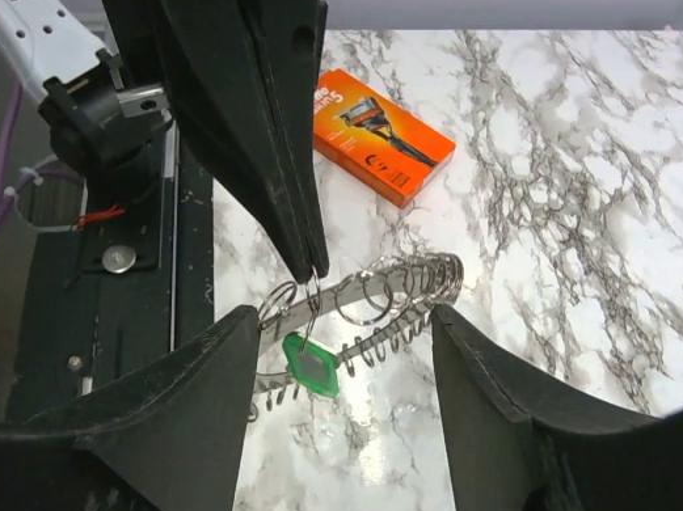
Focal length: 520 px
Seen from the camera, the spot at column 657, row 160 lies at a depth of 618 millimeters.
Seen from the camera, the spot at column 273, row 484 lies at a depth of 408 millimeters.
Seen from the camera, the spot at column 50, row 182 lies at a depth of 535 millimeters.
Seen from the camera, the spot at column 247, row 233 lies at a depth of 521 millimeters.
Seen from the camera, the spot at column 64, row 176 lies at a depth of 540 millimeters.
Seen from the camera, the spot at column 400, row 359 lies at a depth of 466 millimeters.
